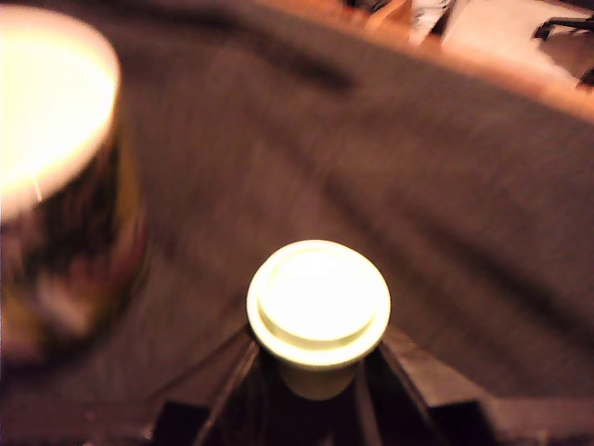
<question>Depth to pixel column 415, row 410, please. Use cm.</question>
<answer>8.1</answer>
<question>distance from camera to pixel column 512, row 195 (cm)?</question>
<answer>24.2</answer>
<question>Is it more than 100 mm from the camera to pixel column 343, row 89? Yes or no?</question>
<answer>yes</answer>
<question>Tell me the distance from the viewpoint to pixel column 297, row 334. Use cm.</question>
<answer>8.8</answer>
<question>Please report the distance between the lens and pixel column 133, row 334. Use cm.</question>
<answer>17.4</answer>
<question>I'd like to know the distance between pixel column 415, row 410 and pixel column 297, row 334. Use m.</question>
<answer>0.027</answer>
